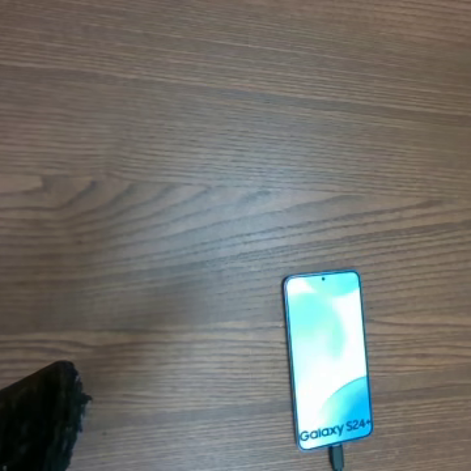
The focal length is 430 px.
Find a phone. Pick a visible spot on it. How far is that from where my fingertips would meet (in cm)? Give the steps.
Where the fingertips would meet: at (286, 386), depth ≈ 9.5 cm
Phone: at (323, 298), depth ≈ 39.6 cm
Forward = object depth − fingertip depth = 39.6 − 9.5 = 30.1 cm
Right of the fingertips ≈ 3.1 cm
Down from the fingertips ≈ 2.5 cm
Total distance = √(forward² + right² + down²) = √(30.1² + 3.1² + 2.5²) = 30.4 cm
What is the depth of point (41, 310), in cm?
33.1
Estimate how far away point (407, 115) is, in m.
0.446
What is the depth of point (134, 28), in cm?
36.5
